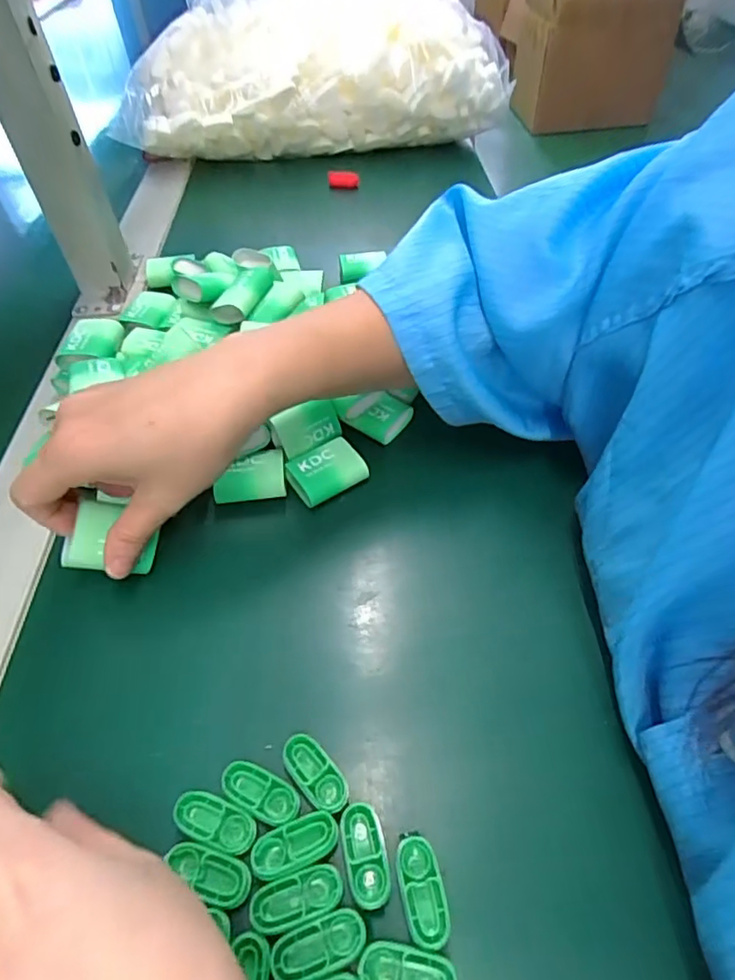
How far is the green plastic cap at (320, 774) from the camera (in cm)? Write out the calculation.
Opposite edges: (288, 739), (342, 810)
True span ≈ 3.8 cm
Apparent span = √((342 − 288)² + (810 − 739)²) = 89 px
Focal length ≈ 570 px
Distance from the camera = focal length × true span ÷ apparent span = 570 × 3.8 ÷ 89 = 24.3 cm
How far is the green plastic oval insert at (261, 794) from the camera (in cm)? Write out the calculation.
Opposite edges: (226, 768), (296, 818)
True span ≈ 3.6 cm
Apparent span = √((296 − 226)² + (818 − 768)²) = 86 px
Distance from the camera = focal length × true span ÷ apparent span = 570 × 3.6 ÷ 86 = 23.9 cm
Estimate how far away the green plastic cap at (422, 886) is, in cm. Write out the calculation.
Opposite edges: (410, 834), (436, 952)
True span ≈ 4.6 cm
Apparent span = √((436 − 410)² + (952 − 834)²) = 121 px
Distance from the camera = focal length × true span ÷ apparent span = 570 × 4.6 ÷ 121 = 21.7 cm
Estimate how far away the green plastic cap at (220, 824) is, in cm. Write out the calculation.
Opposite edges: (174, 806), (256, 836)
True span ≈ 3.5 cm
Apparent span = √((256 − 174)² + (836 − 806)²) = 87 px
Distance from the camera = focal length × true span ÷ apparent span = 570 × 3.5 ÷ 87 = 22.9 cm
